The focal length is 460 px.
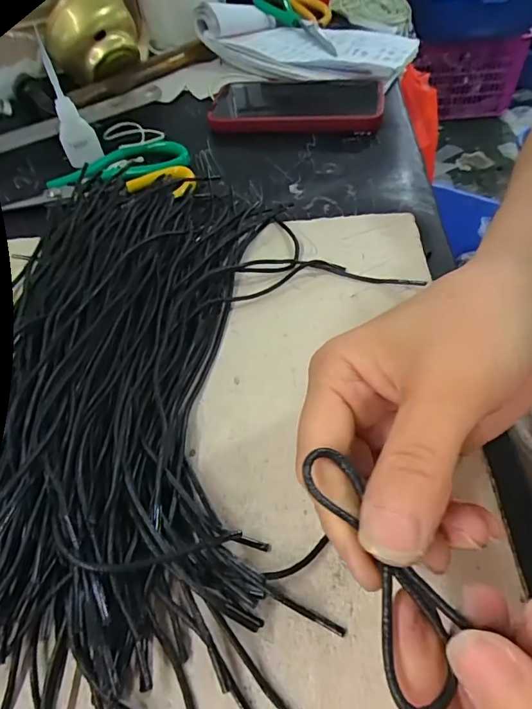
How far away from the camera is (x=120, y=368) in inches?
9.11

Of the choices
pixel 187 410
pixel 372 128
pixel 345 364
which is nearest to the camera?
pixel 345 364

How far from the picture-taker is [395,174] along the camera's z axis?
0.38 meters

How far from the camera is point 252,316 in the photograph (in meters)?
0.27

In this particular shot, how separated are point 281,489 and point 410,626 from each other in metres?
0.09

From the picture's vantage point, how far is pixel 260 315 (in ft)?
0.88

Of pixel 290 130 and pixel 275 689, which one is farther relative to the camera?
pixel 290 130

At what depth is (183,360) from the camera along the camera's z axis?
0.24 metres

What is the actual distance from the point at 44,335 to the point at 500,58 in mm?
2314

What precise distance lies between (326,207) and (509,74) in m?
2.15

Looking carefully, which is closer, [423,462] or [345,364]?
[423,462]

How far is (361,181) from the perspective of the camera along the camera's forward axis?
1.245 ft

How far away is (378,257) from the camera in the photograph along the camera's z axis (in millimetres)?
292

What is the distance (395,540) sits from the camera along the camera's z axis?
0.12 metres

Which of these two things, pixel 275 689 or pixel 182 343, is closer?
pixel 275 689

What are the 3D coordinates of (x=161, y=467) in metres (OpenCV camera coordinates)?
(-0.046, 0.049, 0.202)

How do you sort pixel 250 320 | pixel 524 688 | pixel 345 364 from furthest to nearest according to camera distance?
pixel 250 320, pixel 345 364, pixel 524 688

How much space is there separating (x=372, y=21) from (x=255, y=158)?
326mm

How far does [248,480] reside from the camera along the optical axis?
213 millimetres

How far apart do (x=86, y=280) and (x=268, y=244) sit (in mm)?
119

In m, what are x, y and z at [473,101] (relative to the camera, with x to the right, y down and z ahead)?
(0.900, -1.097, 1.993)

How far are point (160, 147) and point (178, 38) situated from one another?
0.35 m

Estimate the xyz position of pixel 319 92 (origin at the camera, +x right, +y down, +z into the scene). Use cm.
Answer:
(5.7, -27.6, 48.6)
